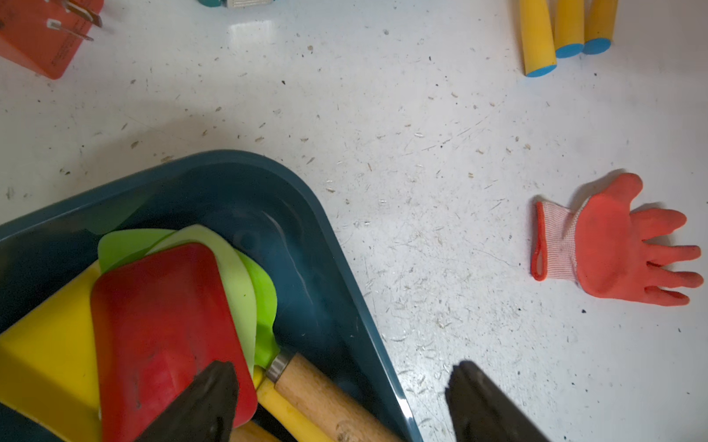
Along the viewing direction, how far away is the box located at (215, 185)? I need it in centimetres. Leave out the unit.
17.0
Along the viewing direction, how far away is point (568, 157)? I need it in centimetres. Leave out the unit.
31.4
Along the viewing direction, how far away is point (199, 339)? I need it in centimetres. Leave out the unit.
14.5
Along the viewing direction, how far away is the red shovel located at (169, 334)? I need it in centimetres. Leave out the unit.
14.2
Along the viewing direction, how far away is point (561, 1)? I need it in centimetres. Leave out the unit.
30.8
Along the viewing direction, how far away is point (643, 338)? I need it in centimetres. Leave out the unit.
33.5
